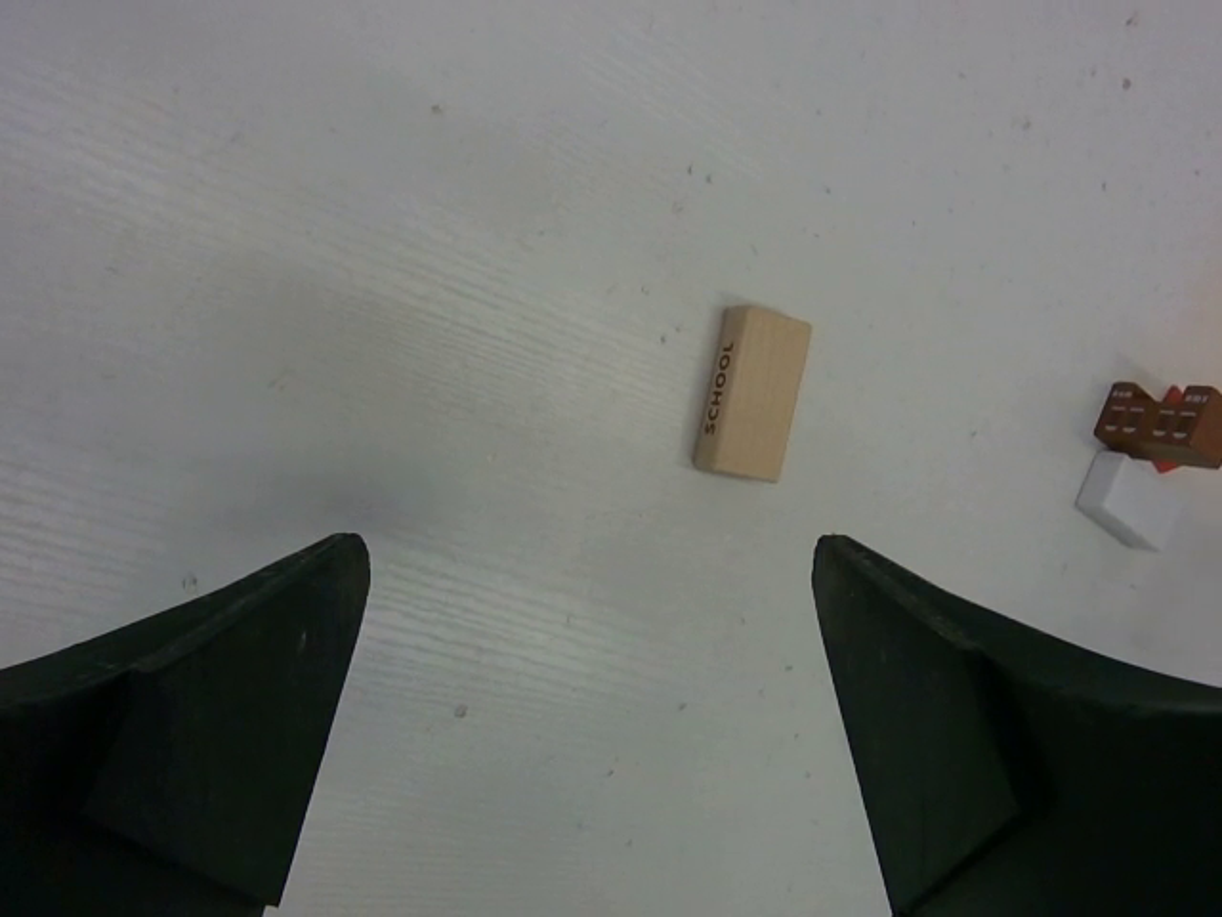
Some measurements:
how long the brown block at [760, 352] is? 5.9cm.
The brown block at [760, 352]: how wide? 3.2cm.
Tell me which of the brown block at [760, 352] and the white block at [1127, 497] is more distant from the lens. The white block.
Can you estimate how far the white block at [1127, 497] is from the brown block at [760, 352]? 23.3cm.
